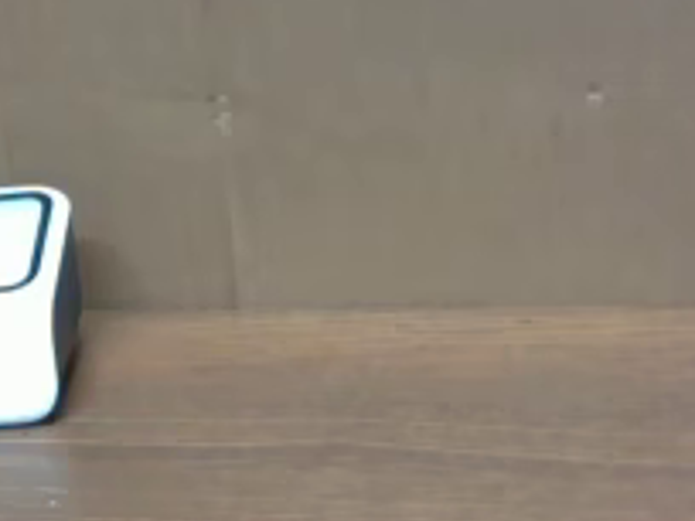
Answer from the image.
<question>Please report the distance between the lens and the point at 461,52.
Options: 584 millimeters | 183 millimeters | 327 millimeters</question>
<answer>584 millimeters</answer>
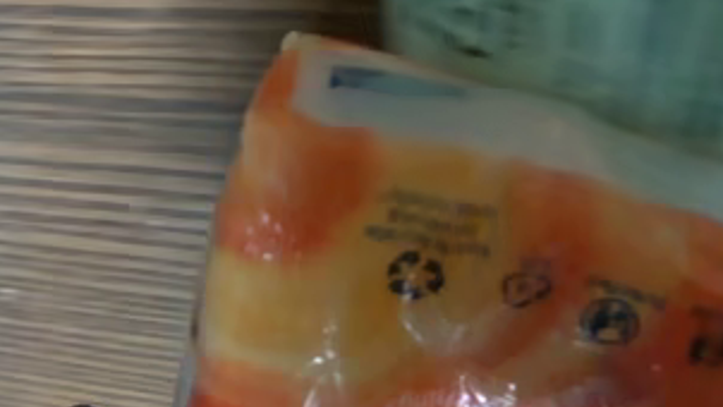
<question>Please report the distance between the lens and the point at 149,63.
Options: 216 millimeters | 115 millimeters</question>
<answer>115 millimeters</answer>
